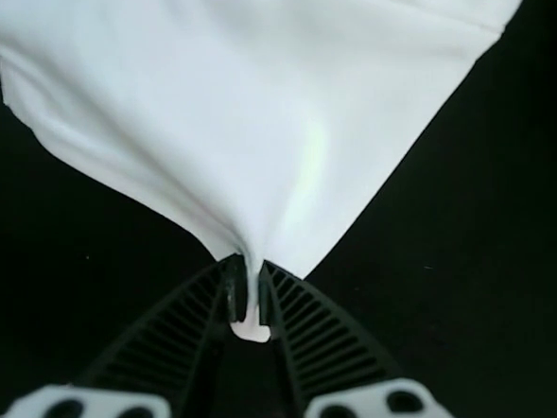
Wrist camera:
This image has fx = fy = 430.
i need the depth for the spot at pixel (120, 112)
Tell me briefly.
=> Somewhere near 0.128 m.
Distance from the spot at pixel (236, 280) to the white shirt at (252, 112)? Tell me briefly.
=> Just about 0.053 m.
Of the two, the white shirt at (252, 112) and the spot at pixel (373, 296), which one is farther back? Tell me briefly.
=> The spot at pixel (373, 296) is further.
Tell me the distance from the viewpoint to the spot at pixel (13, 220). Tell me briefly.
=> The camera is 0.164 m from the spot at pixel (13, 220).
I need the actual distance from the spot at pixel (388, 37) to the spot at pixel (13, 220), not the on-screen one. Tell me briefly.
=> About 0.150 m apart.
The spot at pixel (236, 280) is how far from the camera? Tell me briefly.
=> Estimated at 0.121 m.
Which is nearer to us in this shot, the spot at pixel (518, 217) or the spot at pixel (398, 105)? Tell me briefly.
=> The spot at pixel (398, 105) is closer to the camera.
